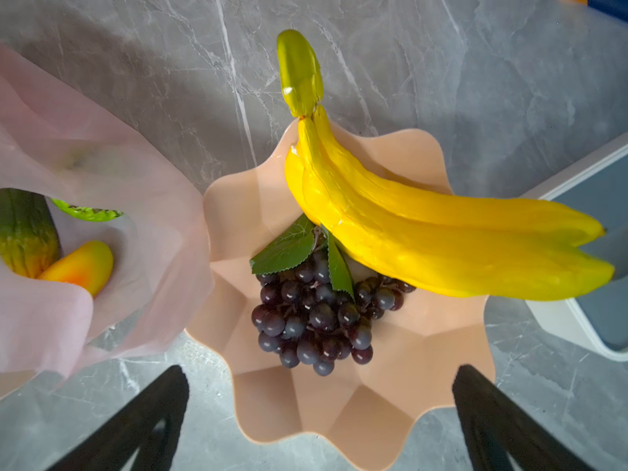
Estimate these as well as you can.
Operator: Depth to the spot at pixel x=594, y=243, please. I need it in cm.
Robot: Roughly 19.5 centimeters.
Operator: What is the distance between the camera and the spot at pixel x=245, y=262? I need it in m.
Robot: 0.251 meters from the camera.
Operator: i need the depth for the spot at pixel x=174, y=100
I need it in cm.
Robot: Looks like 30.6 centimeters.
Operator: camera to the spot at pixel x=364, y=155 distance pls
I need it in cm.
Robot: It's about 23.2 centimeters away.
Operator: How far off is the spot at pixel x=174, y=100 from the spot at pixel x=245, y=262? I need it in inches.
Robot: They're about 7.9 inches apart.
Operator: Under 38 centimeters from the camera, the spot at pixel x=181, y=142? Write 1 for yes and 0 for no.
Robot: 1
